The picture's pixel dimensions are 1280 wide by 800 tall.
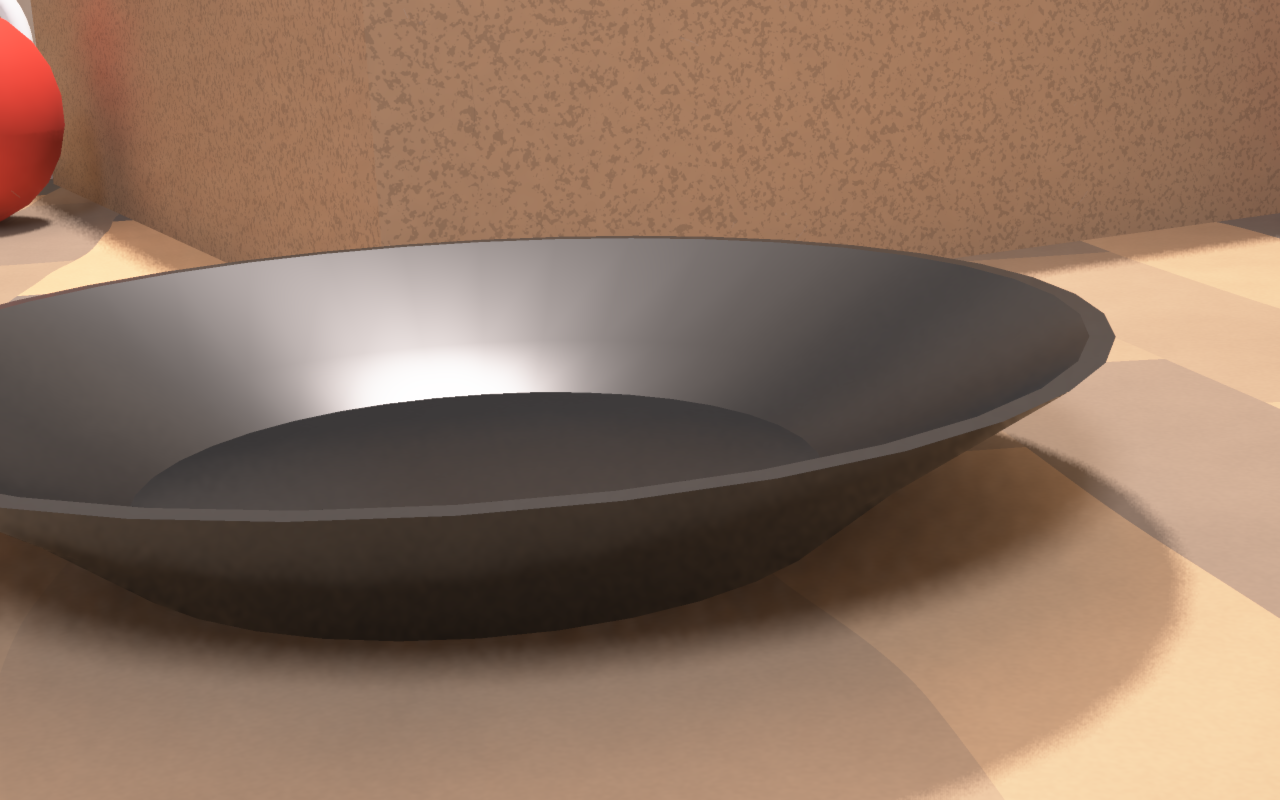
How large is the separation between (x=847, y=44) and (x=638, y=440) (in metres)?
0.172

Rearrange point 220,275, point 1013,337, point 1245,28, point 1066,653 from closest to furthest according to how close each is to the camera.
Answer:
1. point 1066,653
2. point 1013,337
3. point 220,275
4. point 1245,28

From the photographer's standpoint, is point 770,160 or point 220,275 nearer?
point 220,275

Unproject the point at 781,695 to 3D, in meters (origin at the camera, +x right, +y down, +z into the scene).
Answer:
(0.013, 0.028, 0.154)

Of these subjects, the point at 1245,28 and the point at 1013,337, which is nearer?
the point at 1013,337

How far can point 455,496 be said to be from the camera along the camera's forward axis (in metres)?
0.207

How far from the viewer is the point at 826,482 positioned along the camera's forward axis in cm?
14.8

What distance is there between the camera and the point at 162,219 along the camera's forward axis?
0.500 metres

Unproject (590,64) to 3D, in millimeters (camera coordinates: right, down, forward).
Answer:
(-10, -71, 340)

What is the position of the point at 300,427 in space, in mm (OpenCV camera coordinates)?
(-51, 4, 244)

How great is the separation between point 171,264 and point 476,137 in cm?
14.4

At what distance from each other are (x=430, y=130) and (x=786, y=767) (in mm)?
213

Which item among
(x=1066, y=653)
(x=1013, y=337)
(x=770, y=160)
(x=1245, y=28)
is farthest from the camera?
(x=1245, y=28)

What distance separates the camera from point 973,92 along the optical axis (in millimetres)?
391

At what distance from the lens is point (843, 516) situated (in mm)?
173

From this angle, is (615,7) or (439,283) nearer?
(439,283)

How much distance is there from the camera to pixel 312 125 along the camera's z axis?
35.4cm

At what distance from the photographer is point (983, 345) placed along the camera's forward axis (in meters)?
0.219

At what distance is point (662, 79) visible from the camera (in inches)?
13.75

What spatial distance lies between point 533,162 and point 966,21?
11.8 cm

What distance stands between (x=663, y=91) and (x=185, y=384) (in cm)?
14.2

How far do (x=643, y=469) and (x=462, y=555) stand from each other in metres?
0.073

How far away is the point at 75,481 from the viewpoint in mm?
208
